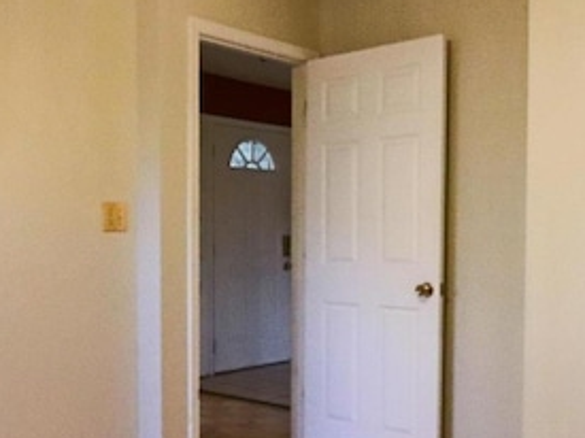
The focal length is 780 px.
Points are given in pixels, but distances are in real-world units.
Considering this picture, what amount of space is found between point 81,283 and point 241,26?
1.34 metres

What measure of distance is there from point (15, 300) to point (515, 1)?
7.43 feet

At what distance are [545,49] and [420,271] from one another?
103 centimetres

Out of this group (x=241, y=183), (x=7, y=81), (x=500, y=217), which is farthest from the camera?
(x=241, y=183)

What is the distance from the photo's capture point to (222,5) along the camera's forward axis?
3.44 metres

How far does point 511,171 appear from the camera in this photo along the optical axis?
3264 millimetres

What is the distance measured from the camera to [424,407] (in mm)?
3335

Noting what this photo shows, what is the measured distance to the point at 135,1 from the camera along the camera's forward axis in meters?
3.24

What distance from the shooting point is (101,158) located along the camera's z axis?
3090 mm

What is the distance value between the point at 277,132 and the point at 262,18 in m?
2.99

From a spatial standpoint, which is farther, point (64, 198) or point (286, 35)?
point (286, 35)

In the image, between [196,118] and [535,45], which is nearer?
[535,45]

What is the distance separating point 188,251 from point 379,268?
2.84 ft

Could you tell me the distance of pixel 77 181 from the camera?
3004 mm

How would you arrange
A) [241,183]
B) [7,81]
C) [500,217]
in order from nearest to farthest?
[7,81], [500,217], [241,183]

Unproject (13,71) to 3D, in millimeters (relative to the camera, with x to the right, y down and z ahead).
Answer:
(-996, -521, 2810)

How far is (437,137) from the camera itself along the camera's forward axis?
3.35 metres

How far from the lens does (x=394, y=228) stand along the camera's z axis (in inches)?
136

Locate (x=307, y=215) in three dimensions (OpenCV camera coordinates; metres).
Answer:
(0.07, -0.01, 3.78)

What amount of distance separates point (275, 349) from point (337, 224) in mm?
3090

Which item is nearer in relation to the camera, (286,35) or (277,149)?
(286,35)

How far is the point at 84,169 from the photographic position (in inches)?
119

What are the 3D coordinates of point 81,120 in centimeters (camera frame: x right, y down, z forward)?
(-81, -38, 303)
